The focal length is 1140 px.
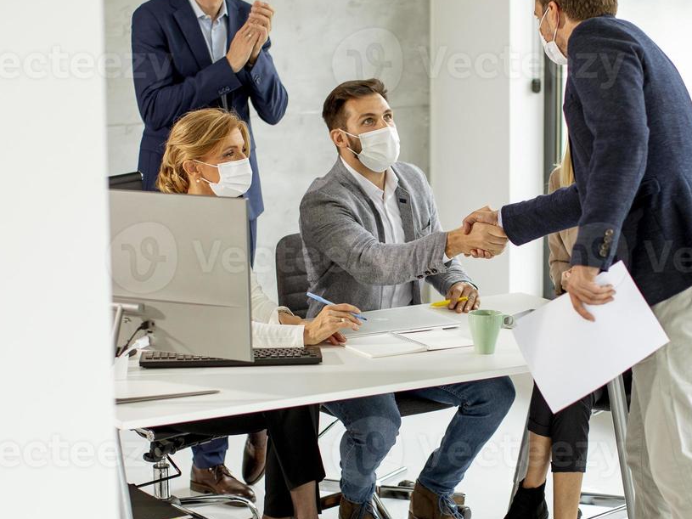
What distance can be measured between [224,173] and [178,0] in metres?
1.05

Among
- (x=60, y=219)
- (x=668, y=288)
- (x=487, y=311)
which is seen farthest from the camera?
(x=487, y=311)

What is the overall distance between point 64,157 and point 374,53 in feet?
12.8

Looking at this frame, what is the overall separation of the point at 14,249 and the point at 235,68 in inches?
85.4

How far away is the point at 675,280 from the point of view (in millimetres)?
2248

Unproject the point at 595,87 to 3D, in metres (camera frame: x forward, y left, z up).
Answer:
(2.26, -0.50, 0.34)

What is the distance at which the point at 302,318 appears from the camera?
3266 millimetres

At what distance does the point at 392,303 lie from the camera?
3.41m

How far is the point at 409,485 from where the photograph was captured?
12.2 feet

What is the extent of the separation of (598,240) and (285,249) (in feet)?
4.27

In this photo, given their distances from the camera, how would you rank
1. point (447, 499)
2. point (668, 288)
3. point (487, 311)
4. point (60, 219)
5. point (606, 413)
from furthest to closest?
point (606, 413)
point (447, 499)
point (487, 311)
point (668, 288)
point (60, 219)

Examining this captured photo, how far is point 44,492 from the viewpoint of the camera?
5.11ft

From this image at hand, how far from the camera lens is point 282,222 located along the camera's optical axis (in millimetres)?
5147

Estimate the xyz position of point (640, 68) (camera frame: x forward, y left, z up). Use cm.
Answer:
(226, -59, 38)

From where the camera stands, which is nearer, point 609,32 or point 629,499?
point 609,32

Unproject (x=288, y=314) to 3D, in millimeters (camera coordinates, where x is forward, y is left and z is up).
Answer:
(3029, 151, -146)

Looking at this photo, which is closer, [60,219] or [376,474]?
[60,219]

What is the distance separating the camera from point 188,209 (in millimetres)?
2266

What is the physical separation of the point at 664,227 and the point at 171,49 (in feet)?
6.54

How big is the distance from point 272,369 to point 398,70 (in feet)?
9.80

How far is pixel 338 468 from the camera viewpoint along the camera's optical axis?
4.05 meters

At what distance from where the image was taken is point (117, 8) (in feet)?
15.4

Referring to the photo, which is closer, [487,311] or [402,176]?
[487,311]
